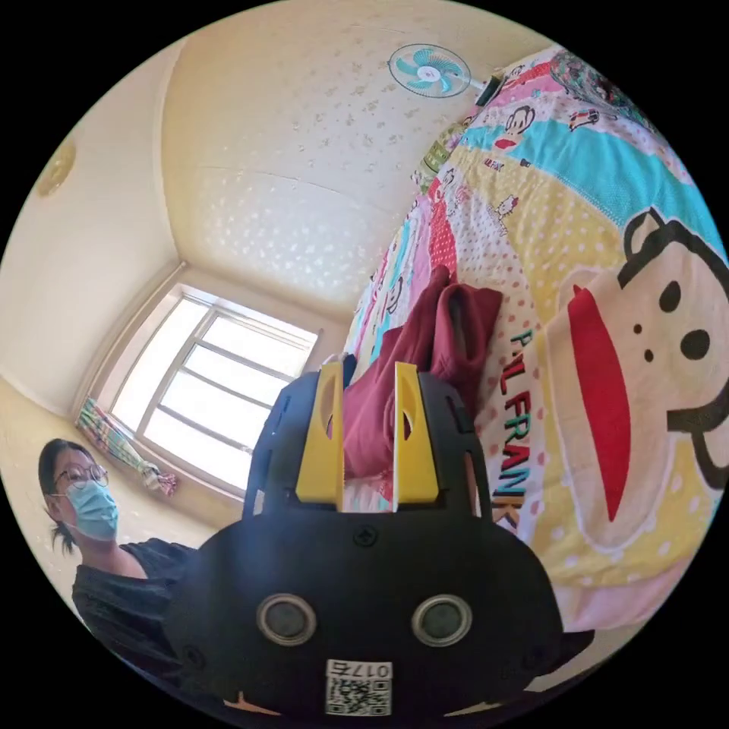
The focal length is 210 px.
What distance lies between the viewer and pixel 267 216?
164.3 centimetres

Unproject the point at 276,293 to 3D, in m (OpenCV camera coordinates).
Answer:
(-1.157, -0.994, 2.520)

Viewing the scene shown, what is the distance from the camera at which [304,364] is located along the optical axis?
2.425 meters

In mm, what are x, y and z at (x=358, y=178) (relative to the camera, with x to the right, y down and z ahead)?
(-61, -1498, 1268)

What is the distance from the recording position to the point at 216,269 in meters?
2.292

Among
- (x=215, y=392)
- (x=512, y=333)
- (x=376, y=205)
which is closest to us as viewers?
(x=512, y=333)

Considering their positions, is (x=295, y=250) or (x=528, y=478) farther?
(x=295, y=250)

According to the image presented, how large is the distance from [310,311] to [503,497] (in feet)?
9.003

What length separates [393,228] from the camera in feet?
5.235

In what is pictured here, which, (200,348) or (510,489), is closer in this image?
(510,489)

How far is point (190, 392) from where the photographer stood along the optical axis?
1.996 meters

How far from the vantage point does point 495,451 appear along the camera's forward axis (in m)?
0.156

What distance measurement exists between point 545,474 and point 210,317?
332.6cm

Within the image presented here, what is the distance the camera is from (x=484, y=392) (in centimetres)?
19.8

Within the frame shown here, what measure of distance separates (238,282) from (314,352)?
4.853ft

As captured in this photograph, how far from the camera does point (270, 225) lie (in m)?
1.738

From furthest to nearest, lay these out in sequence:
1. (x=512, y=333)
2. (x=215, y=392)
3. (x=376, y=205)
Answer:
1. (x=215, y=392)
2. (x=376, y=205)
3. (x=512, y=333)

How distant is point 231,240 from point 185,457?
248.4cm

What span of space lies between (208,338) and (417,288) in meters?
2.798

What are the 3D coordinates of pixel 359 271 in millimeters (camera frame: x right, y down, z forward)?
(-65, -1018, 2060)

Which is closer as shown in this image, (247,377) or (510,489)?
(510,489)

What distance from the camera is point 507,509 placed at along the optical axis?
0.117 m

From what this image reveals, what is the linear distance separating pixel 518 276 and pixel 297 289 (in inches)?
101.54
